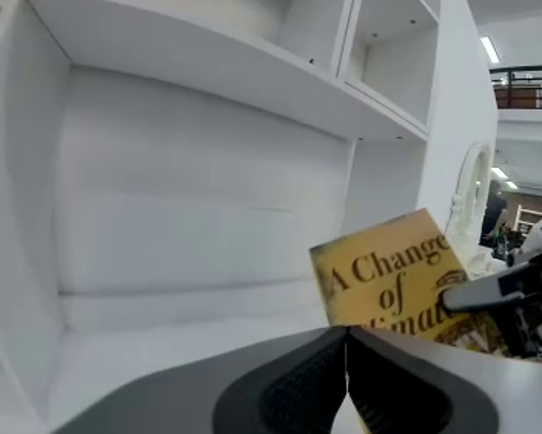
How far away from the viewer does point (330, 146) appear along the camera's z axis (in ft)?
2.009

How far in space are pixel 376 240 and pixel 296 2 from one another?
54.2cm

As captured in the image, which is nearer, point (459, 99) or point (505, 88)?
point (459, 99)

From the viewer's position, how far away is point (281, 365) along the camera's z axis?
2.77 inches

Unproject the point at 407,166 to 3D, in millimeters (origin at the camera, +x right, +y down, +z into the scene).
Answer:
(318, -122, 479)

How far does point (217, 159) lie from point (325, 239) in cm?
37.2

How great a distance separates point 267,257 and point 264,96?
378 mm

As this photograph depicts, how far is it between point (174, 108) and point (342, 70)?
1.074ft

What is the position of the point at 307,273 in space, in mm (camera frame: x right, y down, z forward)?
(101, 165, 667)

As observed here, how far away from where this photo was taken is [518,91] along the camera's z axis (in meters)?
2.085

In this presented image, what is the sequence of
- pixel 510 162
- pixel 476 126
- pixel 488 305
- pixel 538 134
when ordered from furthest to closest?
pixel 510 162
pixel 538 134
pixel 476 126
pixel 488 305

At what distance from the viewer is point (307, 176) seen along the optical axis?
1.981 ft

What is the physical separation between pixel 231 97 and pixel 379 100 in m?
0.300

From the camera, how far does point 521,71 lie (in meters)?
1.973

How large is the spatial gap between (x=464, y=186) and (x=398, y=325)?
4.339 feet

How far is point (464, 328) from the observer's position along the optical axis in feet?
0.540

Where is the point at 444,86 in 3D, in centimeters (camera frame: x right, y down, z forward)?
(77.3, -63.4, 79.7)

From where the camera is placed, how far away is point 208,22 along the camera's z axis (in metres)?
0.221

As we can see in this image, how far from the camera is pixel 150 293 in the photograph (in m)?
0.494

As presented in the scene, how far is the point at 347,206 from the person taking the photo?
657 millimetres

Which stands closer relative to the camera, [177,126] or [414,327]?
[414,327]

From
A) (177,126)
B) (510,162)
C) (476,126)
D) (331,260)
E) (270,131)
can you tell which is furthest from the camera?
(510,162)

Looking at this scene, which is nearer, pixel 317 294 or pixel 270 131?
pixel 270 131
